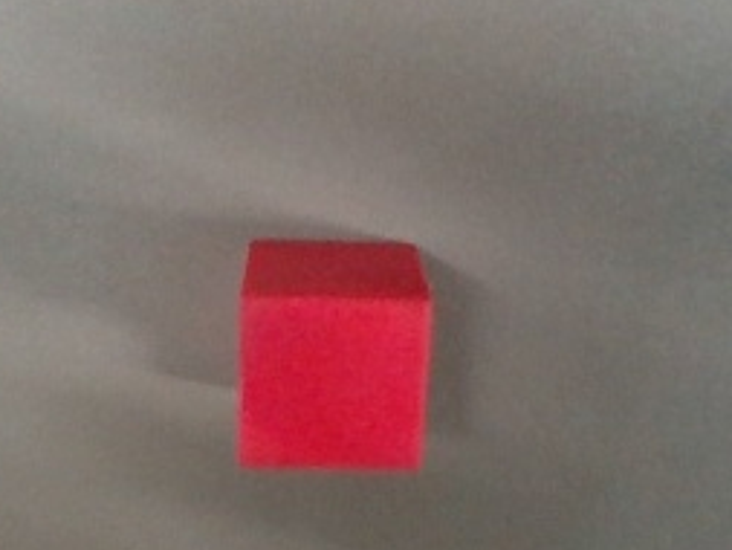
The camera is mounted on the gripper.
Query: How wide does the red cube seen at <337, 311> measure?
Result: I'd estimate 0.032 m.
